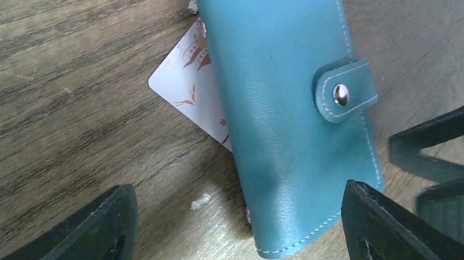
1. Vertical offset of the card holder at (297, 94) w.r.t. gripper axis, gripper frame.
1.8 centimetres up
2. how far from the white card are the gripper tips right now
approx. 5.1 centimetres
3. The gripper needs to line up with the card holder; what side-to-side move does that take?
2.3 centimetres to the right
